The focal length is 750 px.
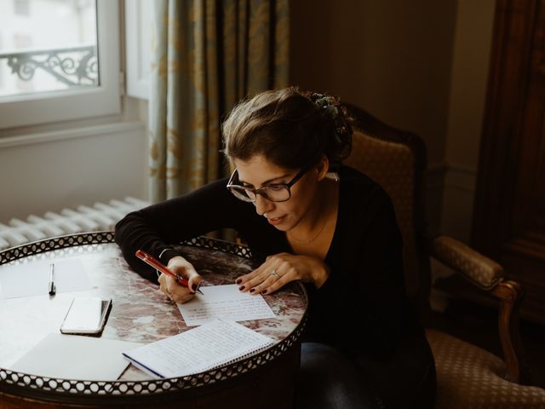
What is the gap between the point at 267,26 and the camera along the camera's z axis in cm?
243

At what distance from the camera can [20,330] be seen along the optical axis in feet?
4.87

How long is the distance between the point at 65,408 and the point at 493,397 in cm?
109

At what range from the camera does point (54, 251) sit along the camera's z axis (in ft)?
6.14

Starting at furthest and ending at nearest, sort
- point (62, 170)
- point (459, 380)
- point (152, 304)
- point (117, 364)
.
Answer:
point (62, 170) → point (459, 380) → point (152, 304) → point (117, 364)

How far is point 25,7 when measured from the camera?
7.79 ft

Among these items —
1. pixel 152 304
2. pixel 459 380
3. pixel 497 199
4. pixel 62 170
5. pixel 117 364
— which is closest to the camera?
pixel 117 364

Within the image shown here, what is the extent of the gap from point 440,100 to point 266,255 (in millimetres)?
1937

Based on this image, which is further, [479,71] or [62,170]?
[479,71]

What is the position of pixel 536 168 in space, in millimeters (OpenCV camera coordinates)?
(1004, -138, 2867)

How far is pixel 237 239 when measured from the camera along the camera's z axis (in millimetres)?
2250

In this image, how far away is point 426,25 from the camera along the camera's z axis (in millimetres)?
3359

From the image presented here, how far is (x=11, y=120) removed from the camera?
7.68 feet

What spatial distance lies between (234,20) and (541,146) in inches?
50.1

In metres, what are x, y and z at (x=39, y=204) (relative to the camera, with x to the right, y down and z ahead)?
(-0.76, 0.00, 2.44)

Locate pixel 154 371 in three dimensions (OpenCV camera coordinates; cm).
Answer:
(-21, 29, 132)

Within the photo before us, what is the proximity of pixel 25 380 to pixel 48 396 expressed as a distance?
49 mm

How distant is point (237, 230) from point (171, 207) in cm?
19

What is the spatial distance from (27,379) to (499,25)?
7.21ft

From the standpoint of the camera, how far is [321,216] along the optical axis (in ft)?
6.13

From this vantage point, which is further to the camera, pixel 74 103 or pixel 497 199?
pixel 497 199

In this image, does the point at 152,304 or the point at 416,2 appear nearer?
the point at 152,304

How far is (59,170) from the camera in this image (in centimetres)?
246
